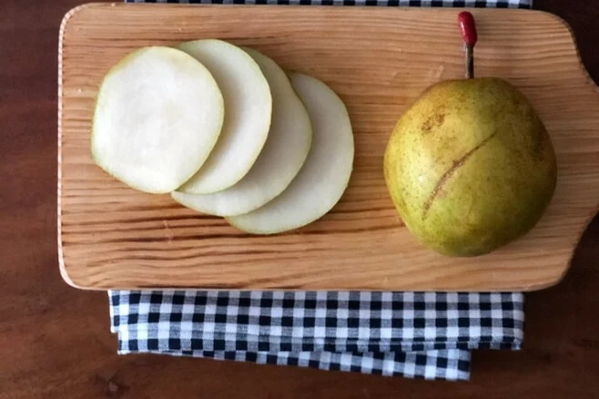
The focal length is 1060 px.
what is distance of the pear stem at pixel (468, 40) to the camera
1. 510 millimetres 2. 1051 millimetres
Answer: 1
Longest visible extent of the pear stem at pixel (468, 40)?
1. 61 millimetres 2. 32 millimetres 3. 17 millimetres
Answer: 2
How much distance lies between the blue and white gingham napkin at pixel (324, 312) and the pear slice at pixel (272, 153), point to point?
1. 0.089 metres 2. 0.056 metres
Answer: 1
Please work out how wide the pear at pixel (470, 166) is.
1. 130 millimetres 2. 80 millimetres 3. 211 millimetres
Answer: 2
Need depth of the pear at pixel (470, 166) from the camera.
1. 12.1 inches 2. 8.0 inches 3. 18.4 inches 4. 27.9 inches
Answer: 3
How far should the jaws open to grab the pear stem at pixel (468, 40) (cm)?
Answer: 0.7 centimetres.
